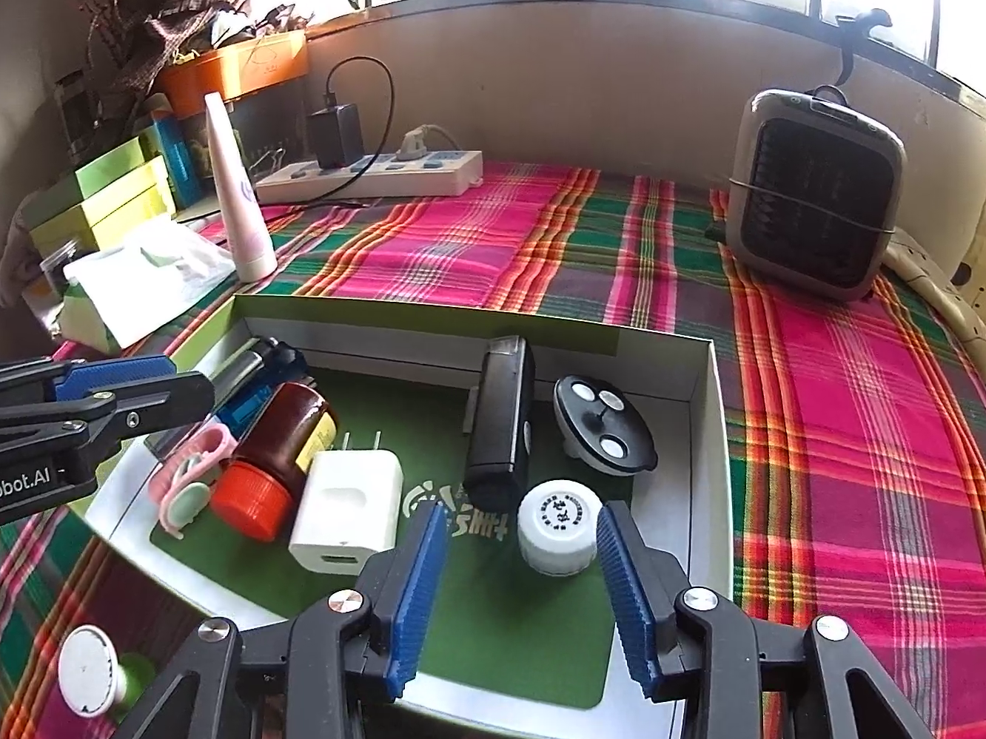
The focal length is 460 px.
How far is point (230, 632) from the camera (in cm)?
6.3
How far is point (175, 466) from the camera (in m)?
0.151
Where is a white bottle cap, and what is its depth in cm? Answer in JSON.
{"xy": [559, 526], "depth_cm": 13.3}
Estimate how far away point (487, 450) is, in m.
0.144
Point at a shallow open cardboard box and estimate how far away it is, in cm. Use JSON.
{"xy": [713, 420], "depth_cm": 14.7}
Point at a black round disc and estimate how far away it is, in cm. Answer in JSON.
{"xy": [604, 424], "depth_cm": 16.0}
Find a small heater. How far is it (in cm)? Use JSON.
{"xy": [813, 194], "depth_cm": 22.2}
